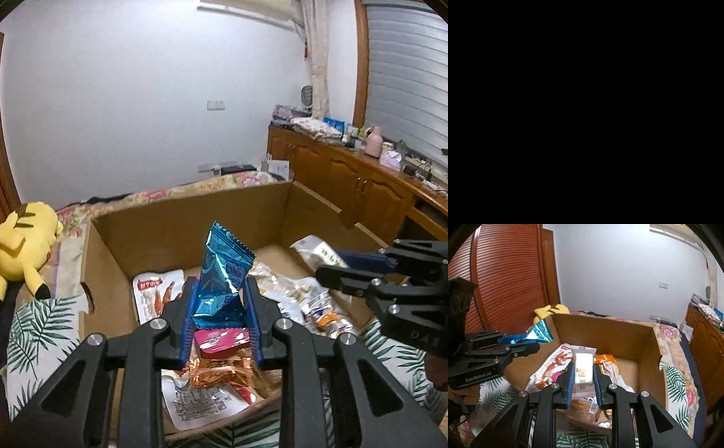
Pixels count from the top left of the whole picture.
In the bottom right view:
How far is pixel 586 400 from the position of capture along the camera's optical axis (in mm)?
195

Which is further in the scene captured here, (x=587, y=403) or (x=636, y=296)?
(x=636, y=296)

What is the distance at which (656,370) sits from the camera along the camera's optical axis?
0.471 feet

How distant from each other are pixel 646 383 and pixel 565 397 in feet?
0.600

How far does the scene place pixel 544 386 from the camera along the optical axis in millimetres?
224

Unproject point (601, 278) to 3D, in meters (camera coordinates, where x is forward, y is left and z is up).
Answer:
(1.597, -0.317, 1.022)

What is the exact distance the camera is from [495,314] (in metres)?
0.563

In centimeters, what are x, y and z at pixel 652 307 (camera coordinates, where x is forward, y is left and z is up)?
(150.4, -120.8, 54.9)

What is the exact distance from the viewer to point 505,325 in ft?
2.214

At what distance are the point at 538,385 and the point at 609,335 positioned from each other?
229 mm

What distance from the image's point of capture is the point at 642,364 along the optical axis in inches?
9.40

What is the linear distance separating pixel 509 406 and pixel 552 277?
208.7 centimetres

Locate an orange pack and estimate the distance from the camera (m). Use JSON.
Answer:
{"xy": [606, 364], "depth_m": 0.275}

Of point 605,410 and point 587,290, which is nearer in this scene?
point 605,410

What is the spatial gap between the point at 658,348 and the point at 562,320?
0.272 m

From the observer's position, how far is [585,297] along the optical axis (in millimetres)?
1929

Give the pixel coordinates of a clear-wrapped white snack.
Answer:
(583, 367)

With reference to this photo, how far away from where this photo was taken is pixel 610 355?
31.2 centimetres

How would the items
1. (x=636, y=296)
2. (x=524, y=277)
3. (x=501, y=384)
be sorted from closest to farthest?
(x=501, y=384) → (x=524, y=277) → (x=636, y=296)
